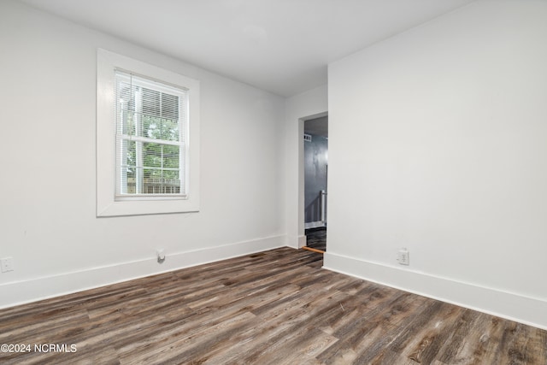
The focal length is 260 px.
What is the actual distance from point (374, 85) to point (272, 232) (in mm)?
2641

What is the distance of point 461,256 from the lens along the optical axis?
224cm

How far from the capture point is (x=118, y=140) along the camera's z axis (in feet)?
9.04

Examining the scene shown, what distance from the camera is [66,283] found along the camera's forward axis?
2389 mm

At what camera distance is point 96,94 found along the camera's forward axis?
8.50 ft

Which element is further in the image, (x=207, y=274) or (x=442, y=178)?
(x=207, y=274)

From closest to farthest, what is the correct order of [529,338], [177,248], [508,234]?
1. [529,338]
2. [508,234]
3. [177,248]

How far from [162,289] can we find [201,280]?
1.28 ft

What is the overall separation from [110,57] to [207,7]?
1.21m

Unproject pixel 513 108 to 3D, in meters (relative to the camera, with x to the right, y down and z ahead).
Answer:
(1.88, -0.58, 2.01)

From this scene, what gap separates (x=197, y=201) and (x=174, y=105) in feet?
4.05

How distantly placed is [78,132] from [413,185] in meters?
3.31

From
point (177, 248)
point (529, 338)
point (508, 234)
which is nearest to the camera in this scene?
point (529, 338)

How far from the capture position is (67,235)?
242cm

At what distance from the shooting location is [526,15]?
1983mm

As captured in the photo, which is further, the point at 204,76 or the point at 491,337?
the point at 204,76

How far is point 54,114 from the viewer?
7.76ft

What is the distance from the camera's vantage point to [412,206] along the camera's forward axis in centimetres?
254

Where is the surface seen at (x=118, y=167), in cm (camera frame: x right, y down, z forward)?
(-166, -16, 276)

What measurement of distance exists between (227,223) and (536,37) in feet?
11.7

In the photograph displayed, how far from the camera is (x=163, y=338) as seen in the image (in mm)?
1690

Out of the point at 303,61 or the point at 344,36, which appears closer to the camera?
the point at 344,36

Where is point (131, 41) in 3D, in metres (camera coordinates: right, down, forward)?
(-1.55, -1.54, 2.81)
